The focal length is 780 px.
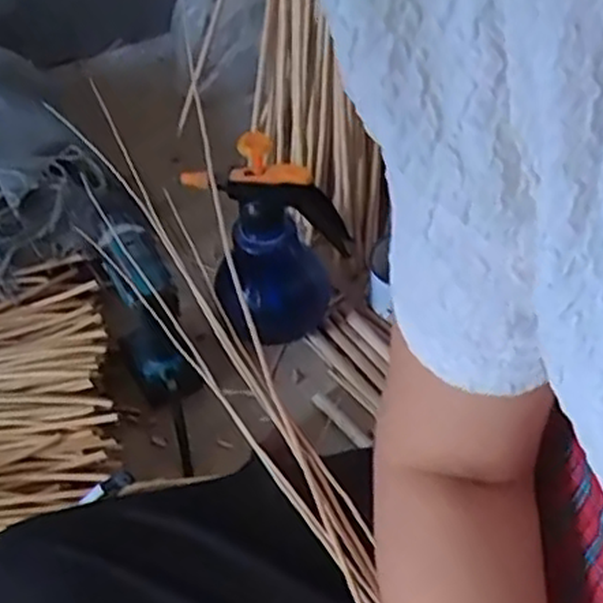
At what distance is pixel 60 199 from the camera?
0.946m

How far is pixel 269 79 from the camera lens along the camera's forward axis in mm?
1103

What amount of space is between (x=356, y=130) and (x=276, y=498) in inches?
27.30

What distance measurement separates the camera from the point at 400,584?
0.371 meters

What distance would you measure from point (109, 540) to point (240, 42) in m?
0.964

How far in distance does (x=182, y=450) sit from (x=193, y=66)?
2.101 feet

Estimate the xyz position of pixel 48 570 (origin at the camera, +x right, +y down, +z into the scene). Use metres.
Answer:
(-0.146, 0.156, 0.443)

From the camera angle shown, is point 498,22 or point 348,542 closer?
point 498,22

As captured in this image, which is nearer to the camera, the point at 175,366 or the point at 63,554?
the point at 63,554

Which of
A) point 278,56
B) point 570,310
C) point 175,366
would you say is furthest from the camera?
point 278,56

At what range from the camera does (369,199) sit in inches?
43.18

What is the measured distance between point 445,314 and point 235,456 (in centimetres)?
63.9

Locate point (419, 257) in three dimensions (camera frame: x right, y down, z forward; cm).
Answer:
(4.7, -1.7, 30.9)

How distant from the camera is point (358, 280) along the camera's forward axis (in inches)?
41.53

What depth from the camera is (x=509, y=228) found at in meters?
0.249

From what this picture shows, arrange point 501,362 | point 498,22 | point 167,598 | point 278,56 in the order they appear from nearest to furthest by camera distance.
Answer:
point 498,22
point 501,362
point 167,598
point 278,56

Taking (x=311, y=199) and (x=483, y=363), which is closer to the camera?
(x=483, y=363)

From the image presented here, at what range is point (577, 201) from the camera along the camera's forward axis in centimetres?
22.7

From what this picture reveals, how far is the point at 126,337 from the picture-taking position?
96.9 cm

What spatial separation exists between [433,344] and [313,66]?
0.823m

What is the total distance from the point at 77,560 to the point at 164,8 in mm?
1126

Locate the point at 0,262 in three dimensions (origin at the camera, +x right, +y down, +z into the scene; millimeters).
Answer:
(-345, -44, 893)

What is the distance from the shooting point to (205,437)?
902 mm
